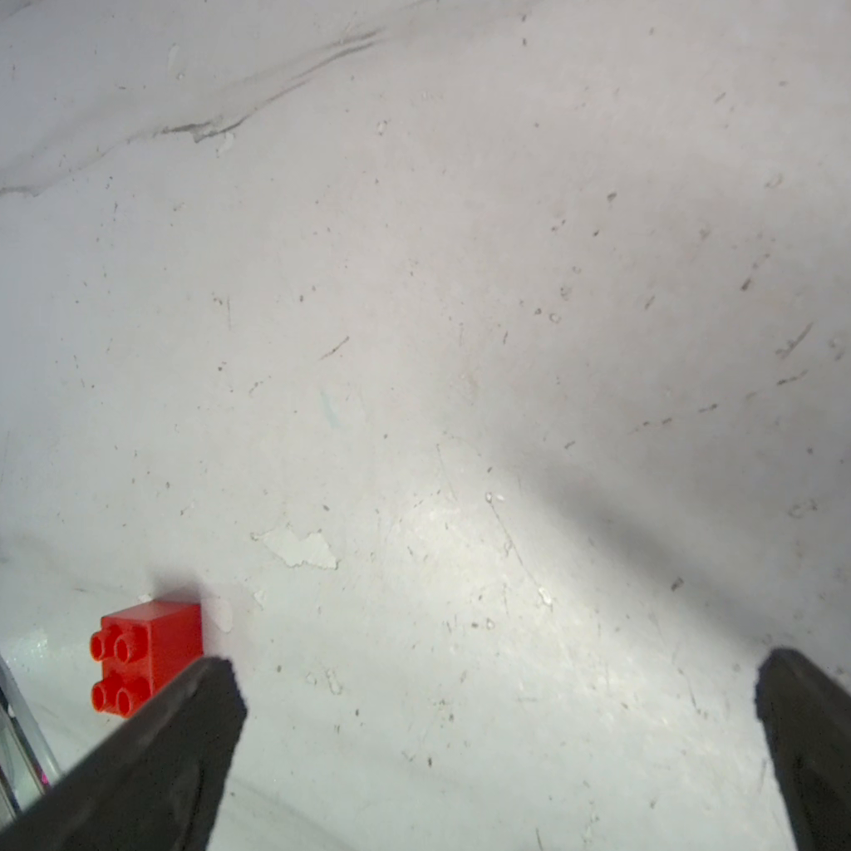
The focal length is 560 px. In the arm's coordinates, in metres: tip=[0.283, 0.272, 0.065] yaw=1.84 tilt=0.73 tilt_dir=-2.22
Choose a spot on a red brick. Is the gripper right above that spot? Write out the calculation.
Red brick: at (145, 655)
Where the gripper would land: (588, 604)
Error right in the picture ≈ -0.155 m
Error up in the picture ≈ -0.034 m
Picture right, in the arm's axes = (cos(yaw), sin(yaw)) = (cos(1.84), sin(1.84)) = (-0.266, 0.964)
Picture up, in the arm's axes = (-sin(yaw), cos(yaw)) = (-0.964, -0.266)
Move = error right * picture right + error up * picture up = -0.155 * (-0.266, 0.964) + (-0.034) * (-0.964, -0.266) = (0.074, -0.140) m
New position = tip + move = (0.283, 0.272) + (0.074, -0.140) = (0.357, 0.132) m
Length of the move = sqrt(0.074^2 + (-0.140)^2) = 0.158 m
Lined up (within 0.02 m)? 0.158 >= 0.02, so no
